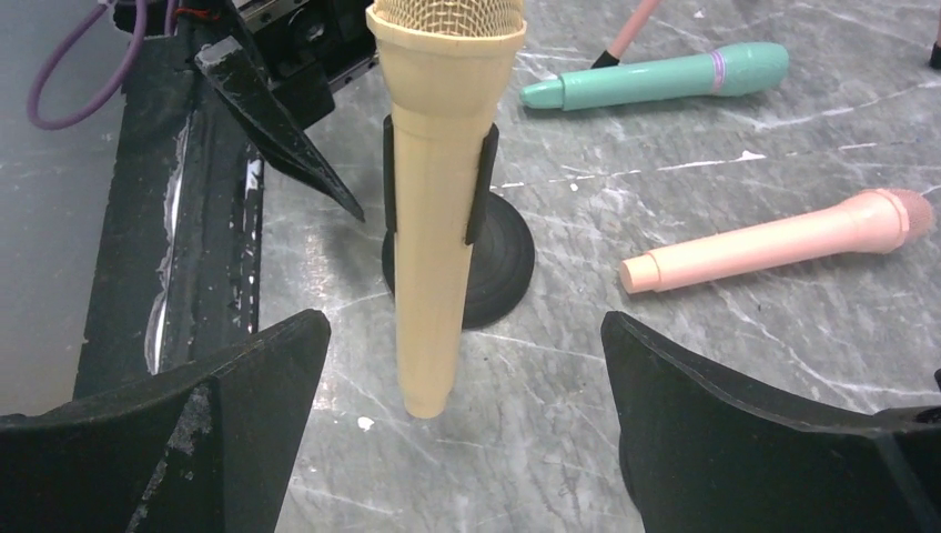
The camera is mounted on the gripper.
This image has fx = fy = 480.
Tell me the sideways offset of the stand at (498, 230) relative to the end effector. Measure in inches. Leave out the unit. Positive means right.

0.8

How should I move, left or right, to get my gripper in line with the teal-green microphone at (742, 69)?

right

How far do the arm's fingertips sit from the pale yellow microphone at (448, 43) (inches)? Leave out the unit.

3.2

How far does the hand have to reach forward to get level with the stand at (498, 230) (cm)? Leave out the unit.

17.3

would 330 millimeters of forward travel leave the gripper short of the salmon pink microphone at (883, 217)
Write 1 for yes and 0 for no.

0

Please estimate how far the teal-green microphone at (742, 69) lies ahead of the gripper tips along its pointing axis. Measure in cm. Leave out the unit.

31.4

